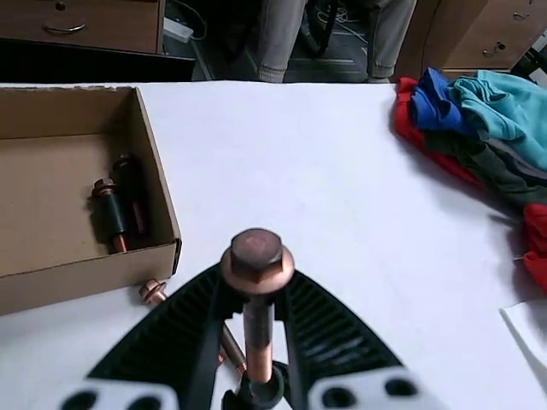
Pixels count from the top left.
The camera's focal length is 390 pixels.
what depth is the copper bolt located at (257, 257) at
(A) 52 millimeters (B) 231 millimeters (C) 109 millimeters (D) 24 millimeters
C
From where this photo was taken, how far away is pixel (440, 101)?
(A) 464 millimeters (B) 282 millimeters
A
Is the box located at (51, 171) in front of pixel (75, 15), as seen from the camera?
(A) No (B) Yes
B
